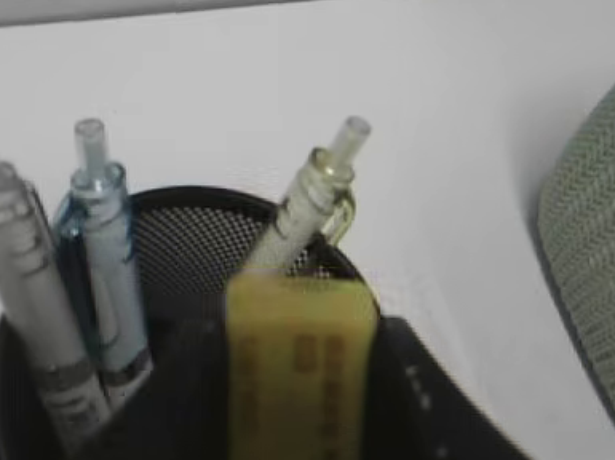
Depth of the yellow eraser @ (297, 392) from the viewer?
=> 0.108 metres
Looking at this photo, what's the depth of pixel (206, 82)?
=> 0.307 metres
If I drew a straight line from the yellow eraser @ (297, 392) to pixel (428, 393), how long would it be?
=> 0.021 metres
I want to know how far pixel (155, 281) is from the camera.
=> 0.180 metres
